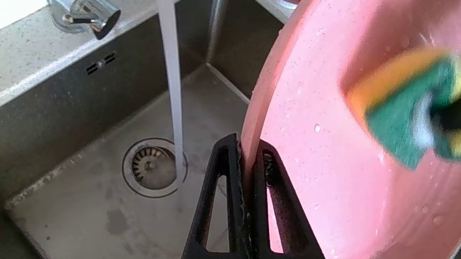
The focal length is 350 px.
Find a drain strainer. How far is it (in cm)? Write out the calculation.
Location: (149, 170)
Endpoints: (146, 139), (151, 197)
Size in the image = √((151 − 146)² + (197 − 139)²) = 58 px
True size ≈ 11.2 cm
Distance = focal length × true size ÷ size in the image = 350 × 11.2 ÷ 58 = 67.6 cm
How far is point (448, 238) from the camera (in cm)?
23.0
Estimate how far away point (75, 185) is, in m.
0.616
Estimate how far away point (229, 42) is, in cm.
67.0
